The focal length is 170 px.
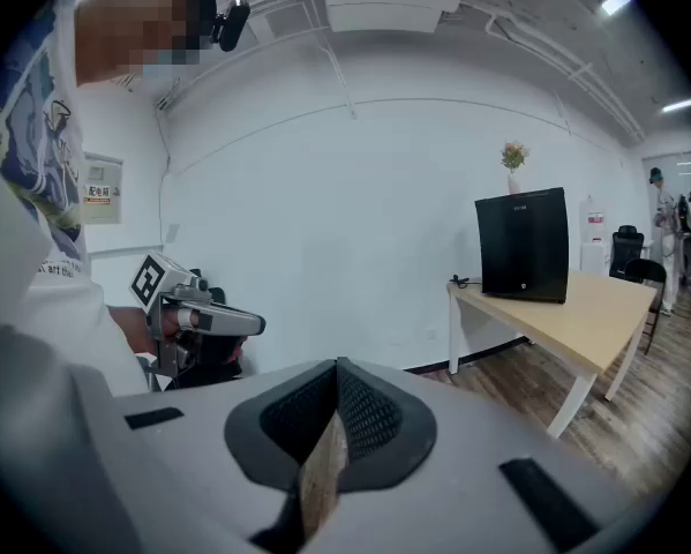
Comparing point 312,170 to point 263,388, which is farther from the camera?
point 312,170

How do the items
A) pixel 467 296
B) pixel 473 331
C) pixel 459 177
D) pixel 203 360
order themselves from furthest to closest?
pixel 473 331 → pixel 459 177 → pixel 467 296 → pixel 203 360

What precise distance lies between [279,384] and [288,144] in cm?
142.4

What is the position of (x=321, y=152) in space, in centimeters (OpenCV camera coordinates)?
(-15.9, -85.0, 103.1)

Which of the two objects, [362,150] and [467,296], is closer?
[467,296]

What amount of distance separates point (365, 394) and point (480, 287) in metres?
1.14

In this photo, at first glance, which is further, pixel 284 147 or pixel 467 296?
pixel 284 147

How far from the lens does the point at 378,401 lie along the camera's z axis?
0.07 m

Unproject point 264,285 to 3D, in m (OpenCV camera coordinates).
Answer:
(-0.596, 0.066, 1.209)

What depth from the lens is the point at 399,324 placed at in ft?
3.99

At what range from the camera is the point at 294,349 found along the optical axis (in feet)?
4.23

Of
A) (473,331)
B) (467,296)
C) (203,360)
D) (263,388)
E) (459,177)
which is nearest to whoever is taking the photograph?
(263,388)

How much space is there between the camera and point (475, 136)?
3.063ft

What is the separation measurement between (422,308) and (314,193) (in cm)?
110.2

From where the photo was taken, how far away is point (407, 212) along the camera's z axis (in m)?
1.08

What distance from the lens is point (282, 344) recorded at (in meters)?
1.29

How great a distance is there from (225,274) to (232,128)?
3.983 feet

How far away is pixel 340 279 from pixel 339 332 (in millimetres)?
398

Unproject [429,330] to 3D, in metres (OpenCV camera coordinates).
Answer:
(0.636, 0.404, 1.219)

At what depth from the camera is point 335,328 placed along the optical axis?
1.24 metres

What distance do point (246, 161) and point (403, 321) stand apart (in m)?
1.68

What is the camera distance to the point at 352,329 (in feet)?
4.06

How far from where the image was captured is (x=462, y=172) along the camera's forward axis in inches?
39.44
